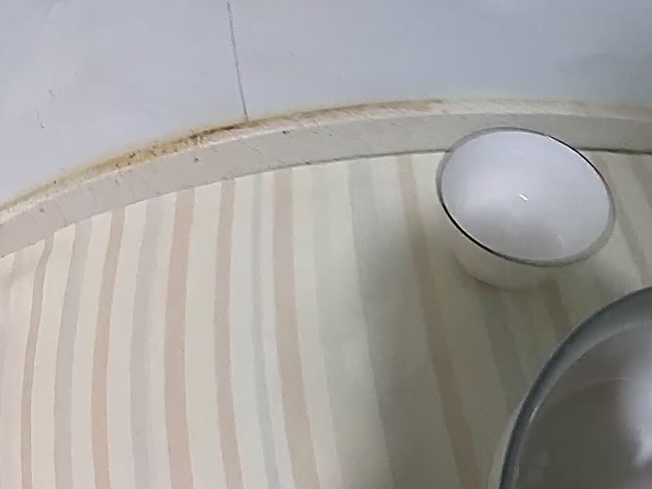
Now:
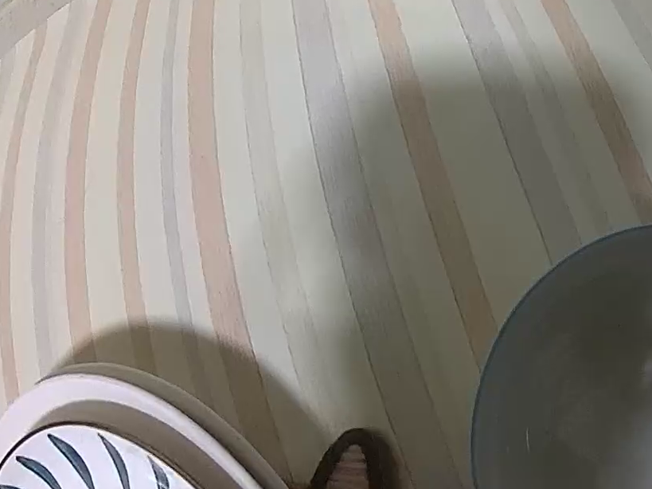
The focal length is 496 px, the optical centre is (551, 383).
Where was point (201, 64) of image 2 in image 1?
[309, 352]
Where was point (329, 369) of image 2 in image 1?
out of view
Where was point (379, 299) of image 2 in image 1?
out of view
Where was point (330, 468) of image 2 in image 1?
out of view
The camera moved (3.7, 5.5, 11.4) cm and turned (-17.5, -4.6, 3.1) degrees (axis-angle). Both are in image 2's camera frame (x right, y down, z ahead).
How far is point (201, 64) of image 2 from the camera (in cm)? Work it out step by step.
Match in image 1: (309, 352)
Lens distortion: too large to triangulate
Depth ≈ 15.0 cm
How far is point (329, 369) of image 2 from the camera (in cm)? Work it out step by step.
Match in image 1: out of view, so can't triangulate
Depth ≈ 16.8 cm
